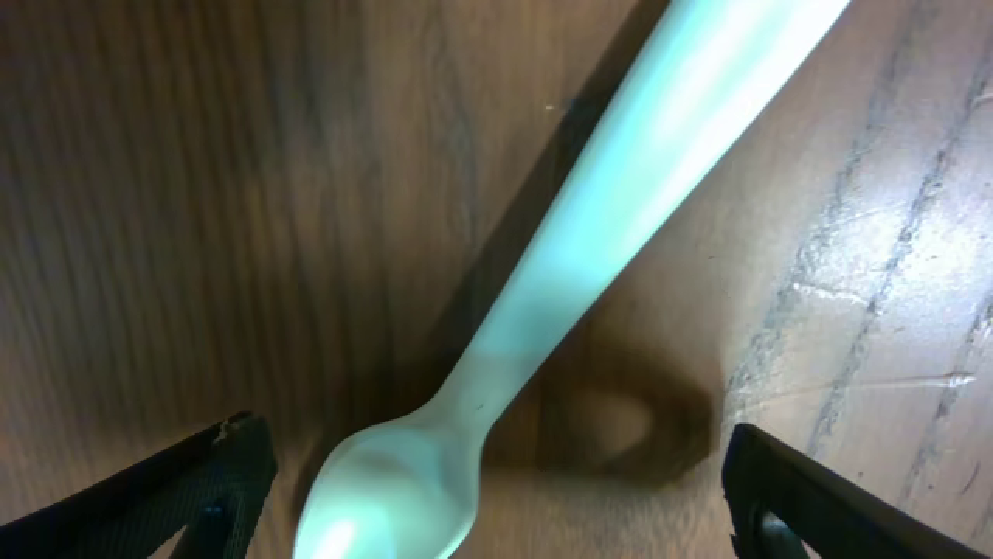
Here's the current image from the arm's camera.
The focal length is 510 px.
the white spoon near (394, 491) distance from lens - 10 cm
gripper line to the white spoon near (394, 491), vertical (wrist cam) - 1 cm down
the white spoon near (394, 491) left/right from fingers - 2 cm to the left
